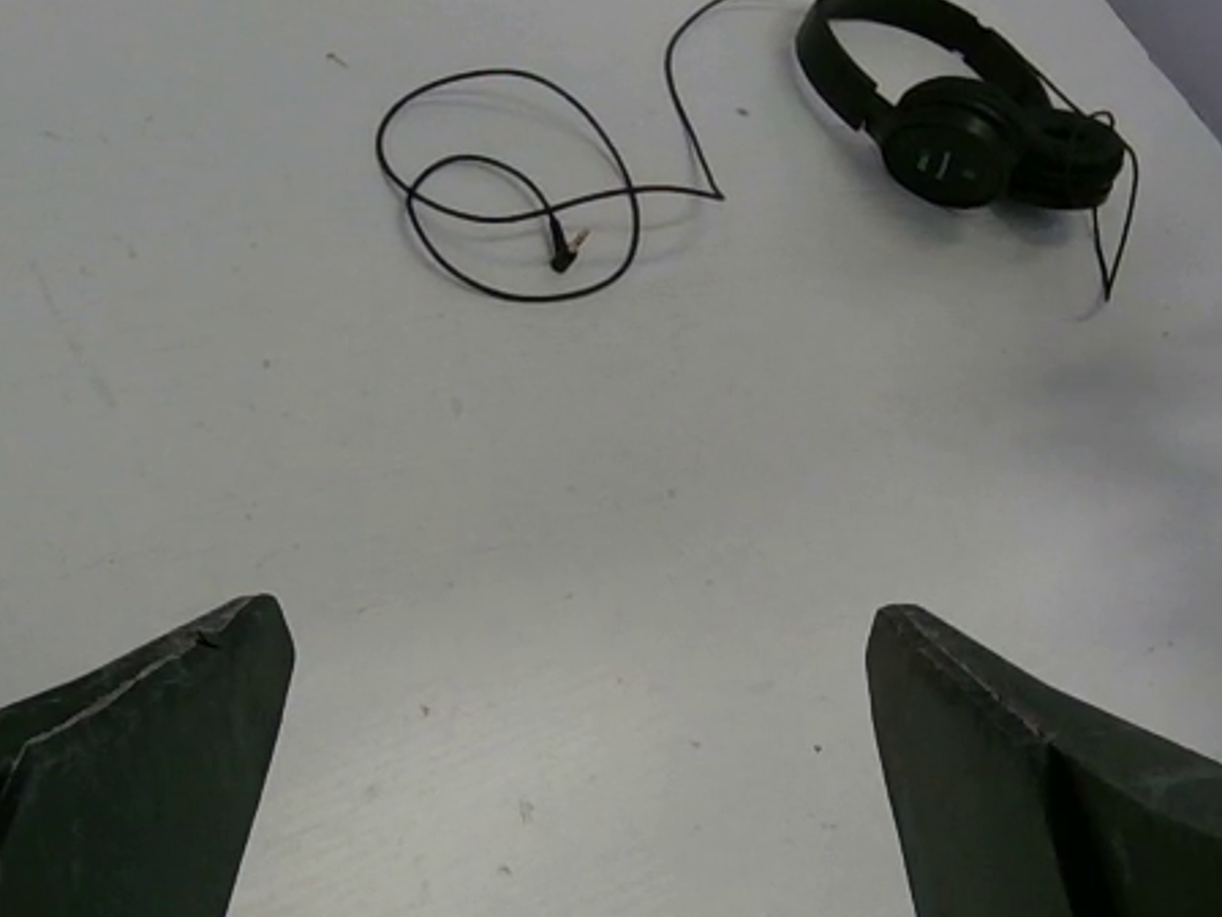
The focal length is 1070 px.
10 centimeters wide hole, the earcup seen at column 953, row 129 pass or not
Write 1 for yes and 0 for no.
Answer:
1
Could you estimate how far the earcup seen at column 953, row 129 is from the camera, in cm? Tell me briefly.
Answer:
The depth of the earcup seen at column 953, row 129 is 52.6 centimeters.
